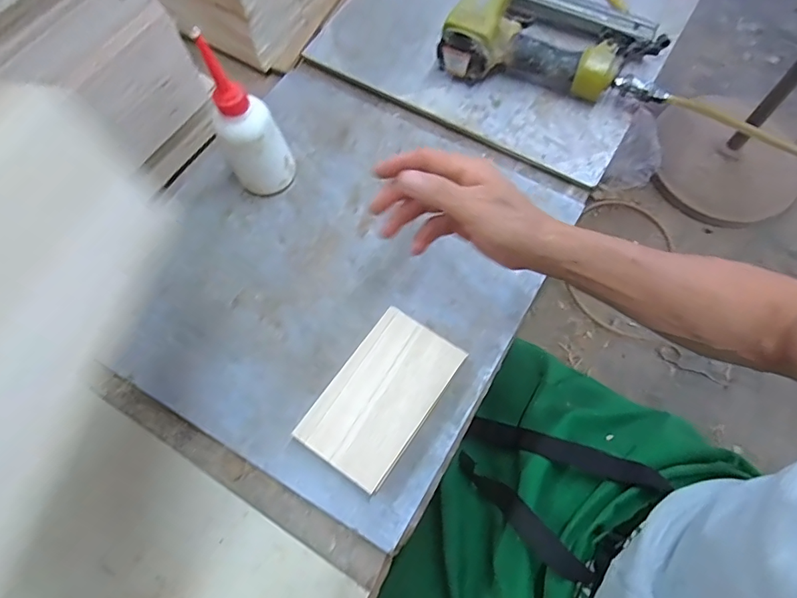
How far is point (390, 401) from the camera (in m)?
0.447
